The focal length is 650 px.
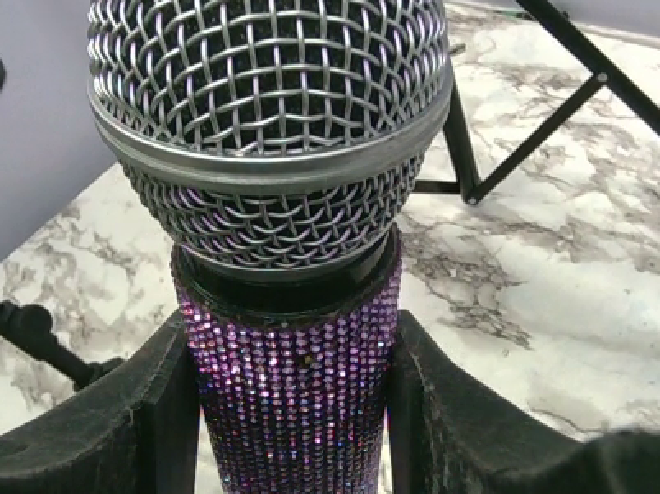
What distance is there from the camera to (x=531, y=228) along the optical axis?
52.5cm

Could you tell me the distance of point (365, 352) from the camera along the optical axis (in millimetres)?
108

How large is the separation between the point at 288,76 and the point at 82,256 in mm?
682

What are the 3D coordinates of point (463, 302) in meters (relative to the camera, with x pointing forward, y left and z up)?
(0.504, -0.105, -0.044)

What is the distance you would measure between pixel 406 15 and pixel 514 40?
659 millimetres

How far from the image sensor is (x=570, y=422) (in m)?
0.421

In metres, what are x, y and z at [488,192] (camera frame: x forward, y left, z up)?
(0.527, -0.130, 0.044)

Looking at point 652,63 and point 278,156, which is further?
point 652,63

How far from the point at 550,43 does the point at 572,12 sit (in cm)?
4.9

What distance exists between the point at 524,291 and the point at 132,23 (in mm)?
454

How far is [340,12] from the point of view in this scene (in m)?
0.074

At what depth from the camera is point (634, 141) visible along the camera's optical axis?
1.784 feet

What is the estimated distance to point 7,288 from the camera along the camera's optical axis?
0.714 metres

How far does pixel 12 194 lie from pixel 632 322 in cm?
68.0

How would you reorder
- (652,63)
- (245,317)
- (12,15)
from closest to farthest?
(245,317) < (652,63) < (12,15)

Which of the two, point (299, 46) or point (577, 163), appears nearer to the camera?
point (299, 46)

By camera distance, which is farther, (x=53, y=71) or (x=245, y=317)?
(x=53, y=71)

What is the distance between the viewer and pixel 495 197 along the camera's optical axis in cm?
55.8

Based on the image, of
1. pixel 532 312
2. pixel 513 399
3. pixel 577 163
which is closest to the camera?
pixel 513 399

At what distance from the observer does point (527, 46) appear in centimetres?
66.5

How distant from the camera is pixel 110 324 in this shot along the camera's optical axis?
2.041 feet

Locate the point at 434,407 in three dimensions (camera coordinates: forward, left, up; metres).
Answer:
(0.088, -0.014, -0.022)

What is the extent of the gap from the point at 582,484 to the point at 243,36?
0.191 ft
